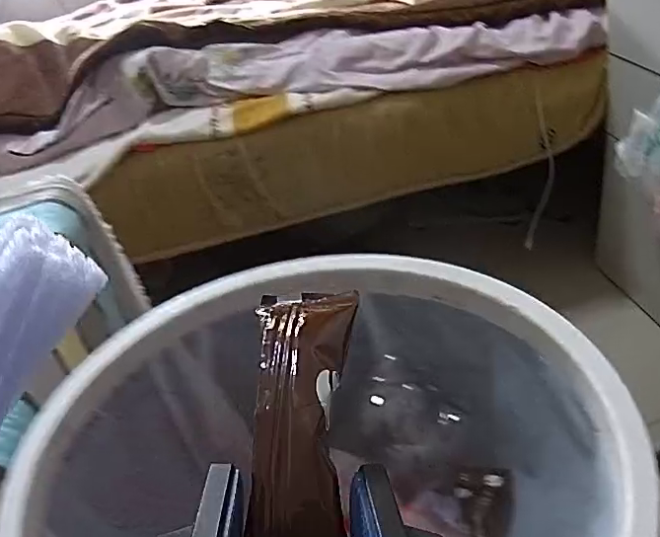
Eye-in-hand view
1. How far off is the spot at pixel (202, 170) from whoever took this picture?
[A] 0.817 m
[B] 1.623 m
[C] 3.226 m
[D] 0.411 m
A
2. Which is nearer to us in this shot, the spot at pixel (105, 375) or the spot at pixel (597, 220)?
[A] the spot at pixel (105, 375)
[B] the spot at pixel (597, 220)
A
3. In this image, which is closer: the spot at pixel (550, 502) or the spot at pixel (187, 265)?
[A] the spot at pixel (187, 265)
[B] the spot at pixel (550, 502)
B
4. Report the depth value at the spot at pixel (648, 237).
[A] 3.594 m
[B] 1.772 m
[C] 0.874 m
C
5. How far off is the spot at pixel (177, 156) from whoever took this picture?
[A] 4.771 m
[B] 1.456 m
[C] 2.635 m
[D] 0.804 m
D
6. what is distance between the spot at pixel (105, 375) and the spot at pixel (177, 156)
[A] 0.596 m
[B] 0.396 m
A
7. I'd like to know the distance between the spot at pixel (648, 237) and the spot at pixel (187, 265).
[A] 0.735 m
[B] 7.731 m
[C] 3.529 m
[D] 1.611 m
A
